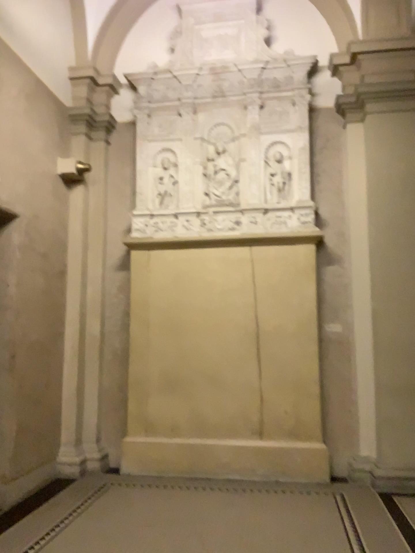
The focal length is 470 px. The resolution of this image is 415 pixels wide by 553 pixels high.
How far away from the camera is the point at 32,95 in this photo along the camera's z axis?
479 cm

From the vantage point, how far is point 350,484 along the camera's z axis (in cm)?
472

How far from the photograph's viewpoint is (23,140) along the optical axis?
15.1ft

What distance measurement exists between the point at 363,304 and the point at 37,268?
3.45m

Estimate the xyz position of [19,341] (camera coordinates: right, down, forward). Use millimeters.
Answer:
(-1805, 635, 4453)

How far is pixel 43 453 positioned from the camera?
4777 mm

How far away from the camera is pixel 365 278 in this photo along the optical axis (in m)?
4.97

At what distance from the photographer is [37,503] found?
4.26 m

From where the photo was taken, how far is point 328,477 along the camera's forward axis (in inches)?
195

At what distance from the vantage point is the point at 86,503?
4.22 m

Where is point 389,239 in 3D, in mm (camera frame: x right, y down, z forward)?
(1878, -365, 4844)

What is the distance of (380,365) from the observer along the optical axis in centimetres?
482

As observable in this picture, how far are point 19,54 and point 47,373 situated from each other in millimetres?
3228

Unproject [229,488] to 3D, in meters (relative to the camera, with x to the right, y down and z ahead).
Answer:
(0.21, 2.12, 4.63)
